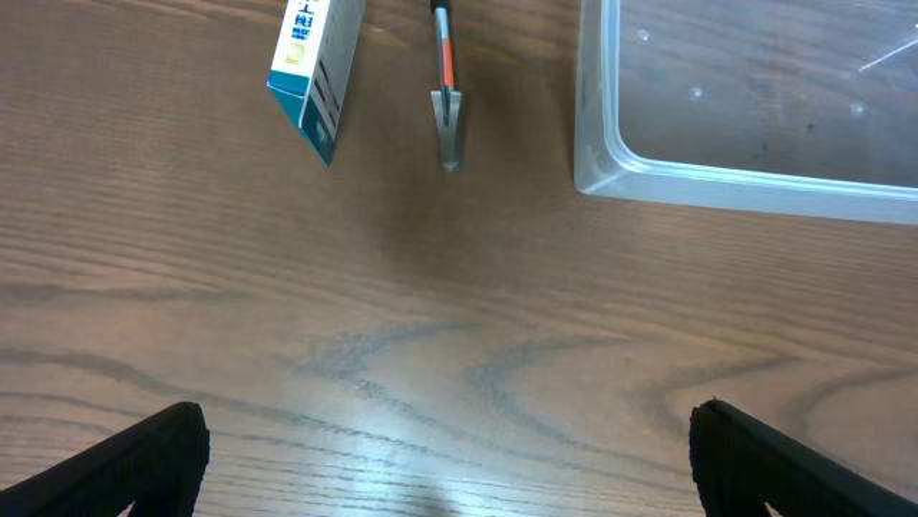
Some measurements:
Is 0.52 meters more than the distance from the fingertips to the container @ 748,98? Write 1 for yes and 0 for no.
1
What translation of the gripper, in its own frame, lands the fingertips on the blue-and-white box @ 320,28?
0.073 meters to the left, 0.074 meters up, 0.196 meters forward
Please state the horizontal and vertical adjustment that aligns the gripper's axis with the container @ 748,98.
0.204 meters to the right, 0.030 meters up
